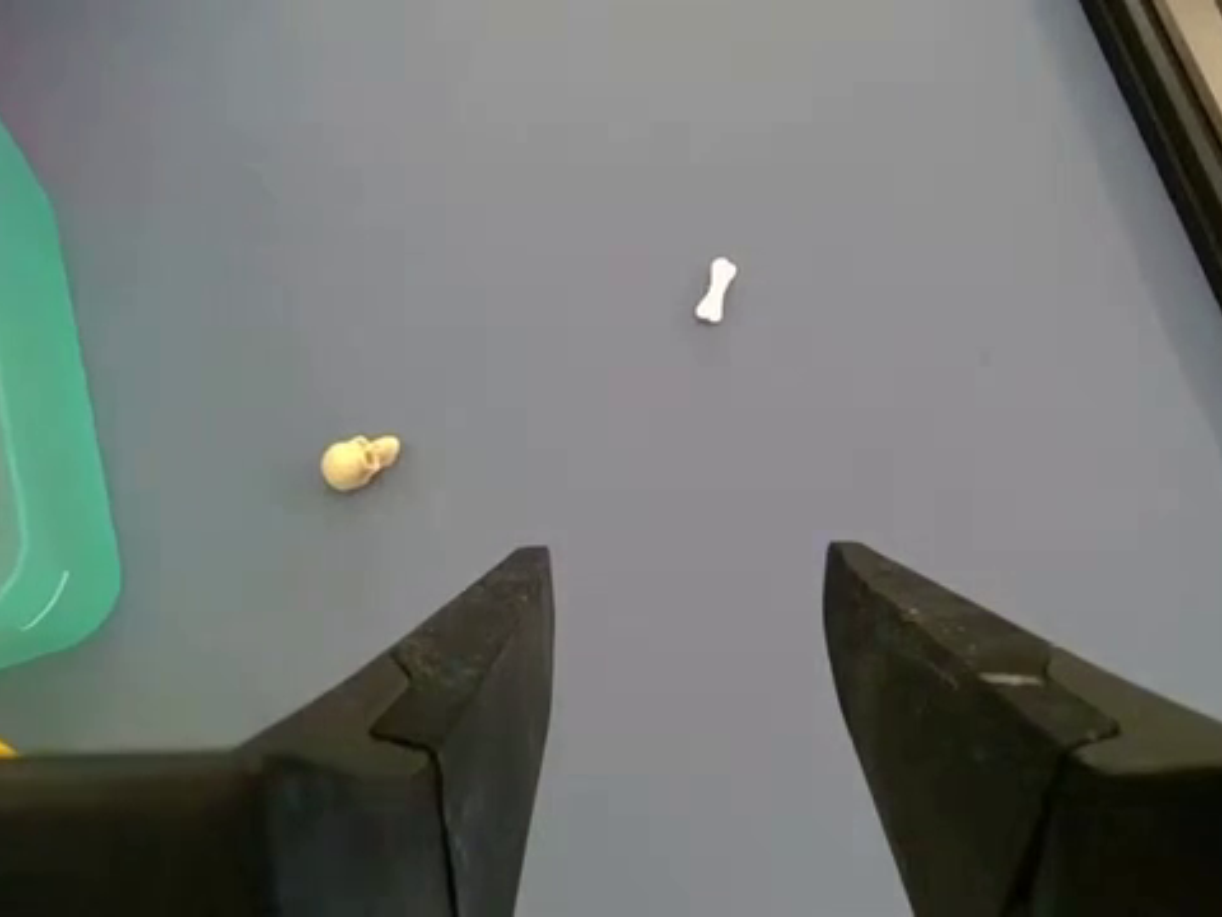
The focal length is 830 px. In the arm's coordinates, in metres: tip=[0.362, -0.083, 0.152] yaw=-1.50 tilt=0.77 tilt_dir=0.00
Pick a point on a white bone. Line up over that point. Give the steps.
White bone: at (716, 294)
Going straight down, the gripper lands at: (600, 723)
Gap right in the picture ≈ 0.039 m
Gap up in the picture ≈ 0.147 m
Picture right, in the arm's axes = (cos(yaw), sin(yaw)) = (cos(-1.50), sin(-1.50)) = (0.071, -0.997)
Picture up, in the arm's axes = (-sin(yaw), cos(yaw)) = (0.997, 0.071)
Move = gap right * picture right + gap up * picture up = 0.039 * (0.071, -0.997) + 0.147 * (0.997, 0.071) = (0.149, -0.028) m
Target = tip + move = (0.362, -0.083) + (0.149, -0.028) = (0.511, -0.111) m
Length of the move = sqrt(0.149^2 + (-0.028)^2) = 0.152 m
Lined up before moving (within 0.02 m)? 0.152 >= 0.02, so no
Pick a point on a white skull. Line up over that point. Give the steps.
White skull: at (360, 459)
Going straight down, the gripper lands at: (600, 723)
Gap right in the picture ≈ -0.077 m
Gap up in the picture ≈ 0.077 m
Picture right, in the arm's axes = (cos(yaw), sin(yaw)) = (cos(-1.50), sin(-1.50)) = (0.071, -0.997)
Picture up, in the arm's axes = (-sin(yaw), cos(yaw)) = (0.997, 0.071)
Move = gap right * picture right + gap up * picture up = -0.077 * (0.071, -0.997) + 0.077 * (0.997, 0.071) = (0.071, 0.082) m
Target = tip + move = (0.362, -0.083) + (0.071, 0.082) = (0.433, -0.001) m
Length of the move = sqrt(0.071^2 + 0.082^2) = 0.108 m
Lined up before moving (within 0.02 m)? 0.108 >= 0.02, so no
